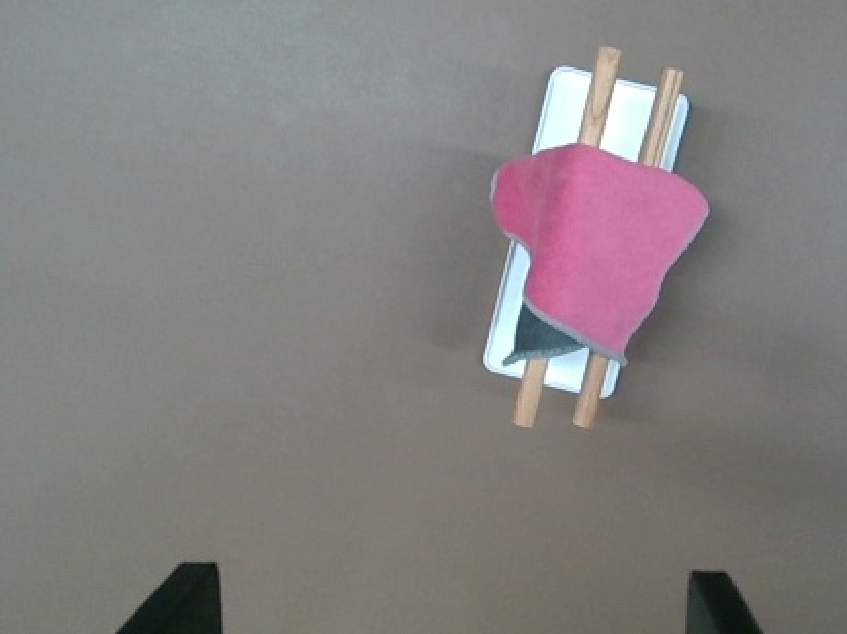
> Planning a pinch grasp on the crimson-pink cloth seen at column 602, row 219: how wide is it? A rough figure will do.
11cm.
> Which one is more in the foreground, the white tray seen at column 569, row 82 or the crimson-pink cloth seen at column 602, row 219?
The crimson-pink cloth.
